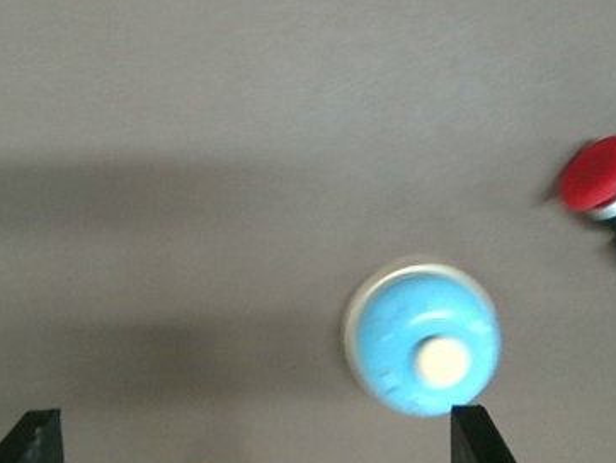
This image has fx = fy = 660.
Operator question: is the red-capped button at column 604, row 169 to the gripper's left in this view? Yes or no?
no
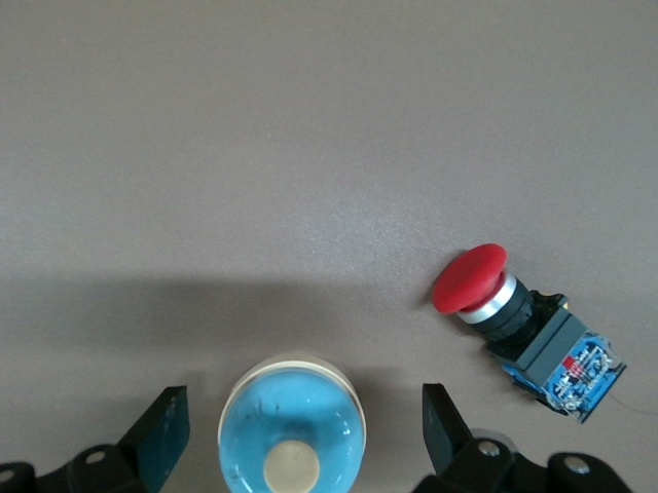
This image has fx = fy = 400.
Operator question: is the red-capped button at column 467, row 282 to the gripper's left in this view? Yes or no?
no
